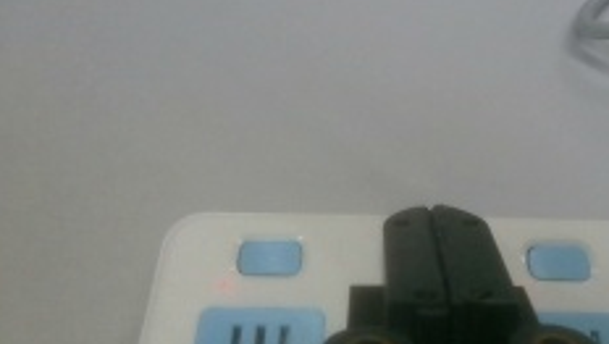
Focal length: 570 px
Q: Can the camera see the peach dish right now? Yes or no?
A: no
